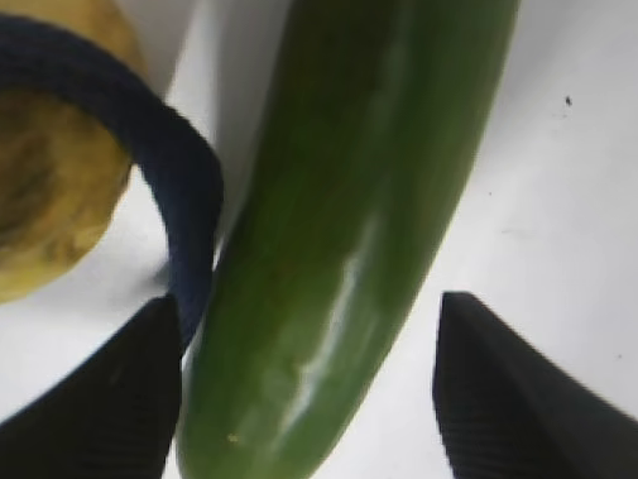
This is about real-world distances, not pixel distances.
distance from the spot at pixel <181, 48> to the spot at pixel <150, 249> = 0.06 metres
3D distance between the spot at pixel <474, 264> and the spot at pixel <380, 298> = 0.05 metres
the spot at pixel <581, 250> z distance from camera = 0.17 metres
